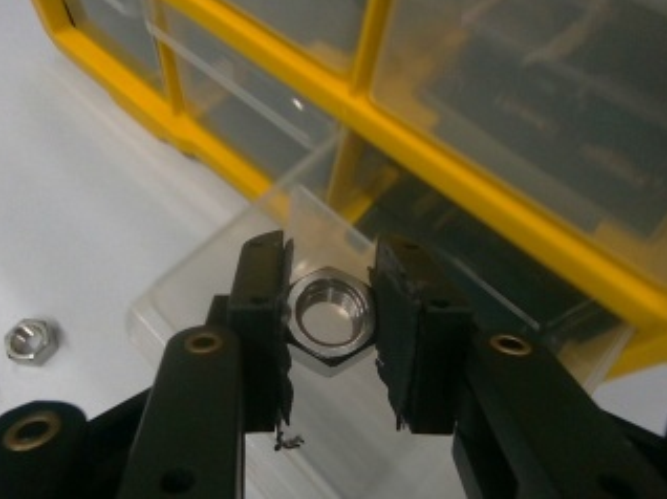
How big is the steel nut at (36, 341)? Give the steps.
True span ≈ 2.4 cm
Edge pixels: (5, 341), (55, 341)
Apparent span = 55 − 5 = 50 px
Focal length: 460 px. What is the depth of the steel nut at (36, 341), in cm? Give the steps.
Depth = focal length × true span / apparent span = 460 × 2.4 / 50 = 22.1 cm
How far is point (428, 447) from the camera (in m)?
0.219
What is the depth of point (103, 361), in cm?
23.3
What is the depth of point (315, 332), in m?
0.087
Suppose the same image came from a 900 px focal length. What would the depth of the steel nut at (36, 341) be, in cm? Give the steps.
Depth = focal length × true span / apparent span = 900 × 2.4 / 50 = 43.2 cm
